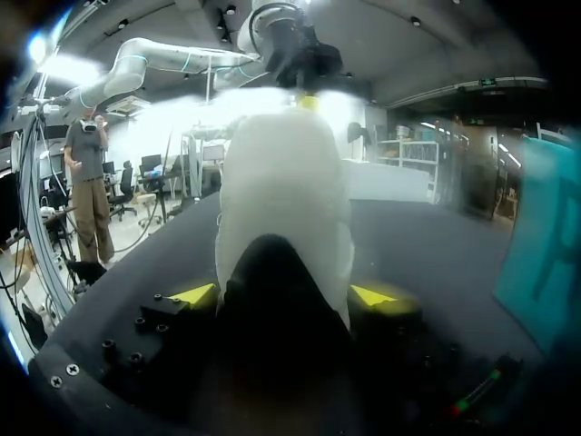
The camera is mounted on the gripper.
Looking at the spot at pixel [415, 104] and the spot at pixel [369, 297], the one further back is the spot at pixel [415, 104].
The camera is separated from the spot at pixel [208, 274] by 16.2 centimeters.
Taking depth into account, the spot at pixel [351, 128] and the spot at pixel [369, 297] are 524.4 centimeters apart.
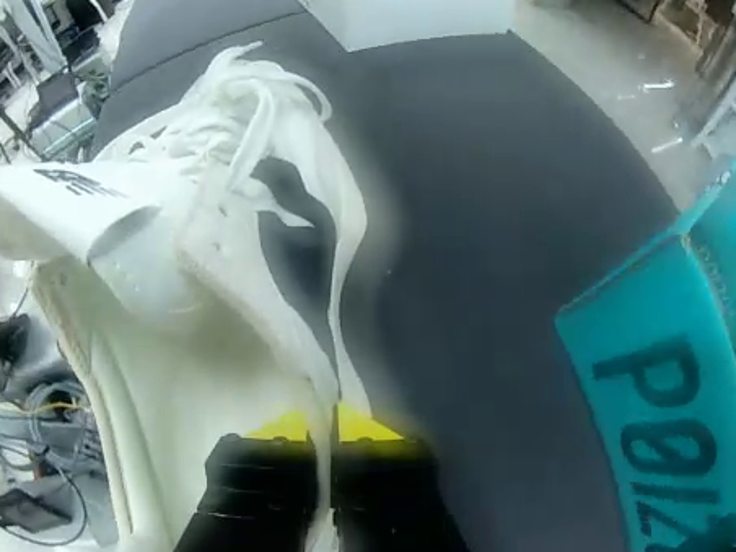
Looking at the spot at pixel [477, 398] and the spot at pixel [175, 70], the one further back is the spot at pixel [175, 70].
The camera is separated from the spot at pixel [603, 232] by 29.9 centimeters.
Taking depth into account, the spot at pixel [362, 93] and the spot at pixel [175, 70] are 31.4 centimeters apart.
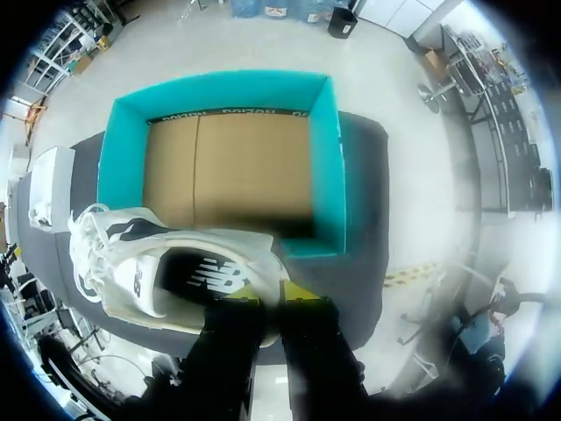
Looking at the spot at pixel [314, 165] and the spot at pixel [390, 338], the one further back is the spot at pixel [390, 338].
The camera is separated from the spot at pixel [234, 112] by 35.8 centimeters.
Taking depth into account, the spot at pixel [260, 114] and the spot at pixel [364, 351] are 199.0 centimeters apart.
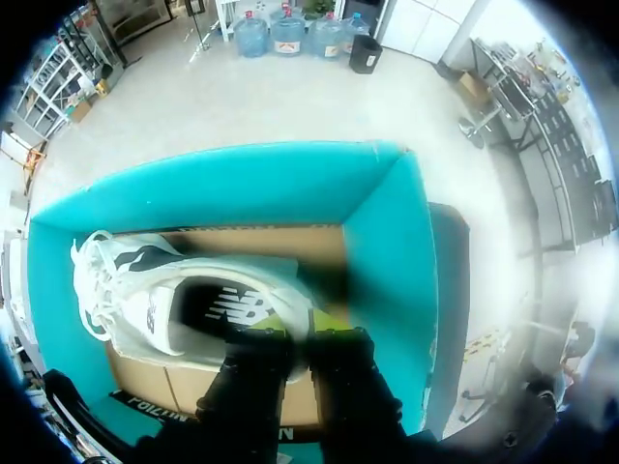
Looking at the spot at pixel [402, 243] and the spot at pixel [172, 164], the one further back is the spot at pixel [402, 243].
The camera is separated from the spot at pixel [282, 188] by 12.9 centimeters.
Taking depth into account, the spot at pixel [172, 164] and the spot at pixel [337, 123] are 117.8 centimeters apart.
